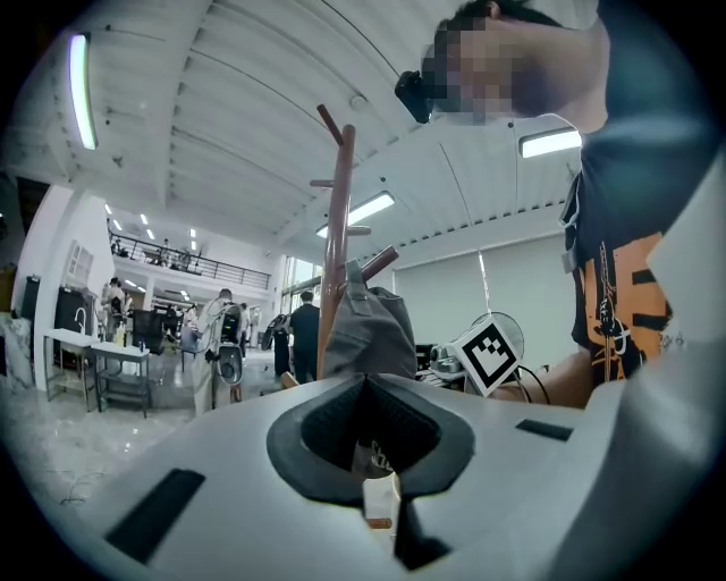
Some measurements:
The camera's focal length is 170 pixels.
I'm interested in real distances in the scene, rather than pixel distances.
Input: How distant is the point at column 378, row 191 from the point at column 498, row 184?
Output: 1.50m.
Input: Where in the image do you see any pole, and how far from the camera (in m)?
Output: column 337, row 228, 0.26m
